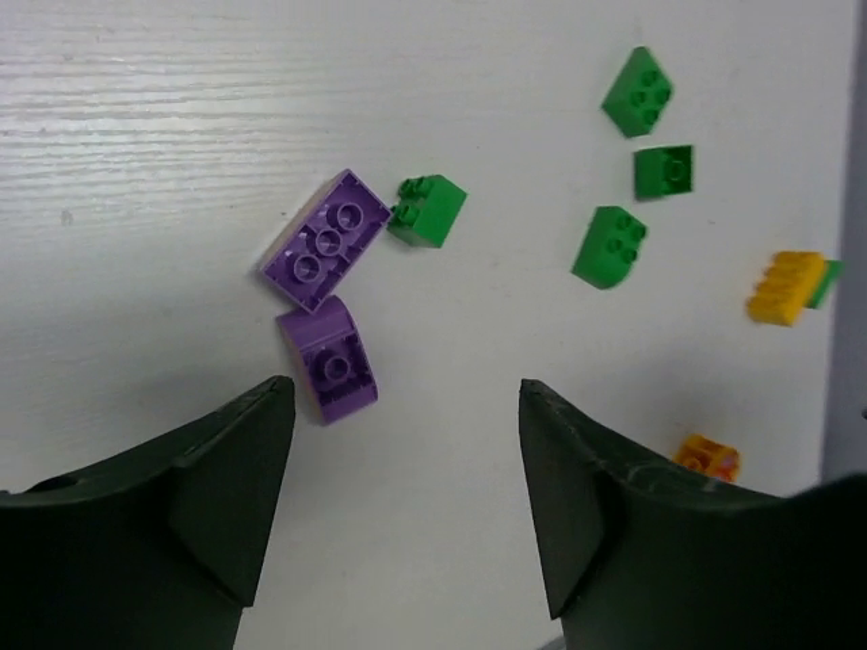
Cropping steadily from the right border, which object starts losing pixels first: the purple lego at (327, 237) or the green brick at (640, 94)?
the green brick
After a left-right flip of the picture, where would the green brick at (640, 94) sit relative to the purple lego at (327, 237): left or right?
left
